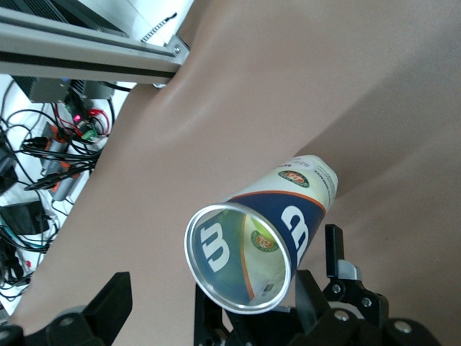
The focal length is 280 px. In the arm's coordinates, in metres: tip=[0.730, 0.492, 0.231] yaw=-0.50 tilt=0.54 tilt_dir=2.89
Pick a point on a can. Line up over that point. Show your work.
Can: pixel (247, 241)
Where the gripper would land: (249, 242)
Error right in the image ≈ -0.002 m
Error up in the image ≈ 0.000 m
Image right, in the arm's axes = (cos(yaw), sin(yaw)) = (cos(-0.50), sin(-0.50)) = (0.878, -0.479)
Image up, in the arm's axes = (-sin(yaw), cos(yaw)) = (0.479, 0.878)
Move = error right × image right + error up × image up = -0.002 × (0.878, -0.479) + 0.000 × (0.479, 0.878) = (-0.002, 0.001) m
Goal = tip + move = (0.730, 0.492) + (-0.002, 0.001) = (0.728, 0.493) m
Distance to move = √((-0.002)² + 0.001²) = 0.002 m
Lined up to begin with (within 0.02 m)? 0.002 < 0.02, so yes
